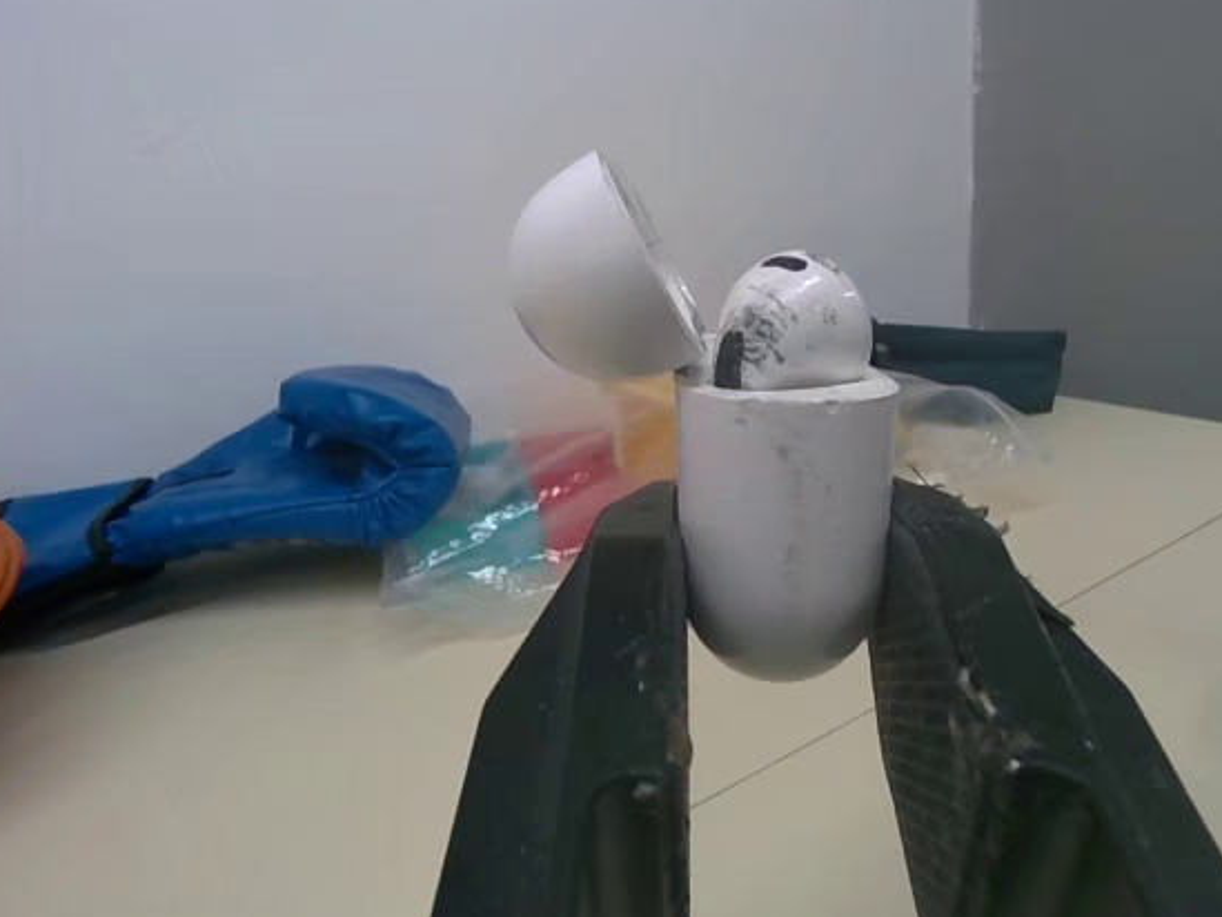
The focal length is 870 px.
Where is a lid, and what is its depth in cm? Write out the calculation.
Location: (602, 299)
Endpoints: (543, 190), (641, 376)
Size in pixels = √((641 − 543)² + (376 − 190)²) = 210 px
True size ≈ 1.9 cm
Distance = focal length × true size ÷ size in pixels = 870 × 1.9 ÷ 210 = 7.9 cm
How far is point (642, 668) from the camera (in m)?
0.064
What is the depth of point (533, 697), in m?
0.064
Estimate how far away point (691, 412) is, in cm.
7.9
